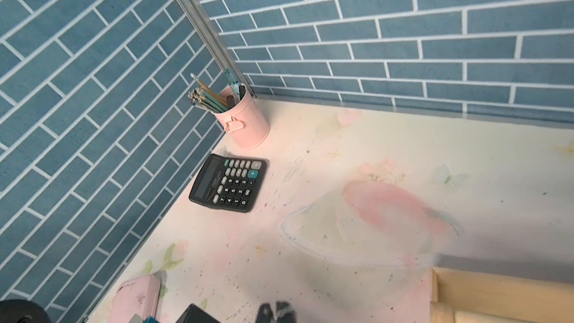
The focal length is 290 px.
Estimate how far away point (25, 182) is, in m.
0.539
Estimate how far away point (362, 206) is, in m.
0.482
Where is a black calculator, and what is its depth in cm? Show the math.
Location: (228, 179)
Edge pixels: (224, 209), (231, 158)
Apparent size = √((231 − 224)² + (209 − 158)²) = 51 px
True size ≈ 11.5 cm
Depth = focal length × true size / apparent size = 290 × 11.5 / 51 = 65.4 cm
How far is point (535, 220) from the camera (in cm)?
36.7
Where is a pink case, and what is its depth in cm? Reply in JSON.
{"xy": [136, 296], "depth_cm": 53.8}
